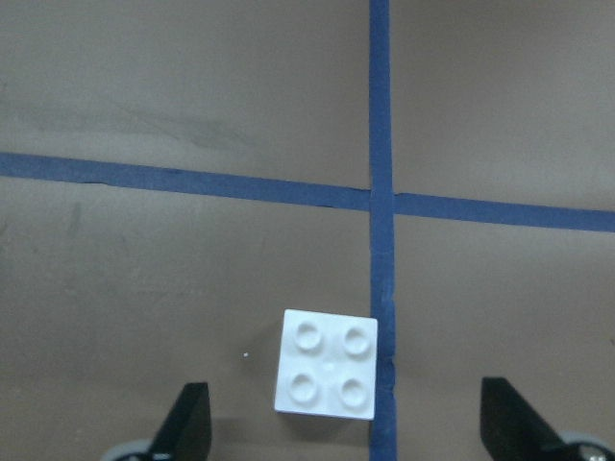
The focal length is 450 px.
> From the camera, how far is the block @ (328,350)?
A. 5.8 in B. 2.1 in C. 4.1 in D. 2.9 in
A
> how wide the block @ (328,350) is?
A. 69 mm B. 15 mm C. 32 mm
C
